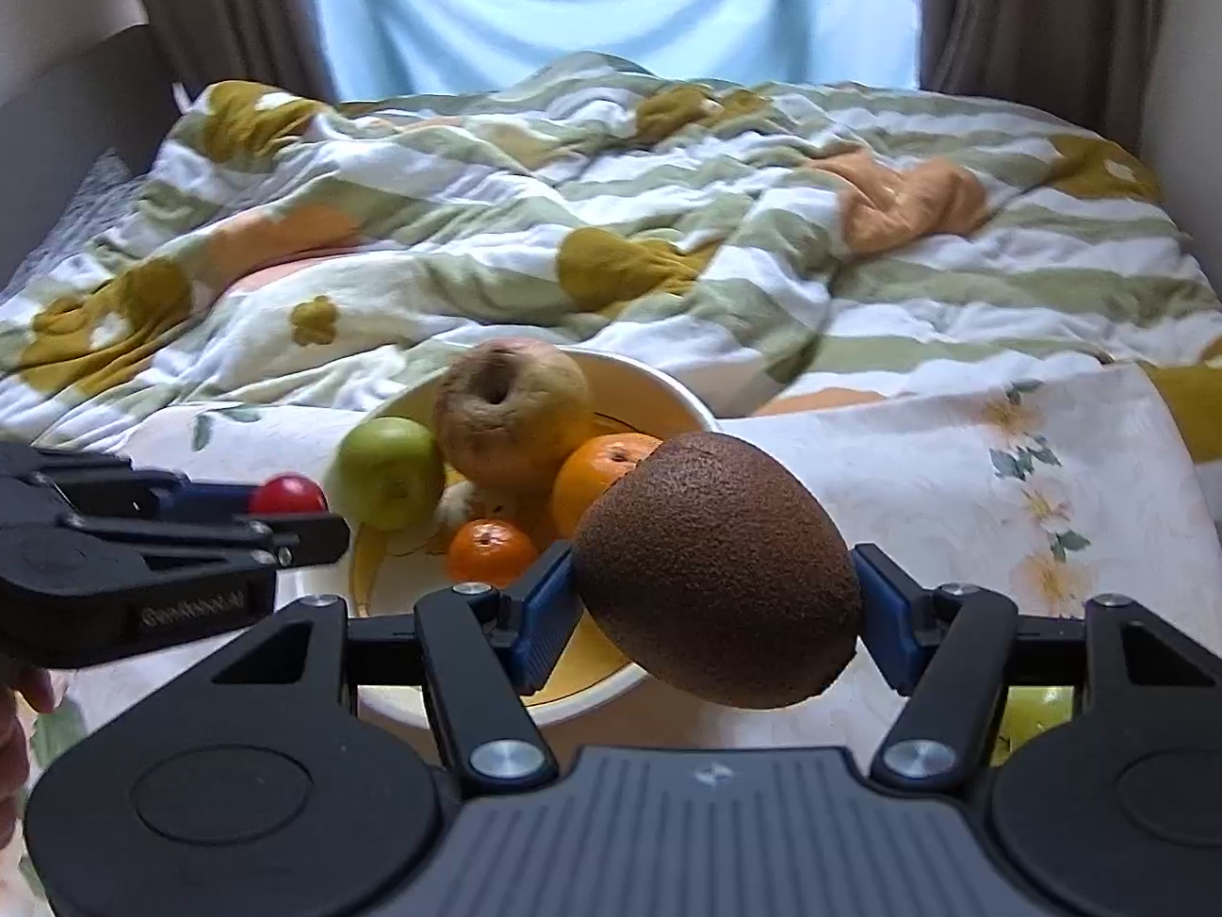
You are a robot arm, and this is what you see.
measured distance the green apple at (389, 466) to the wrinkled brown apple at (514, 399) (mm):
65
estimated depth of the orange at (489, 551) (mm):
257
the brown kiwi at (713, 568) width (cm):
5.2
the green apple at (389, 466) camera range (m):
0.279
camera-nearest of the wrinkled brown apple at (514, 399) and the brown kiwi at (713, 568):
brown kiwi
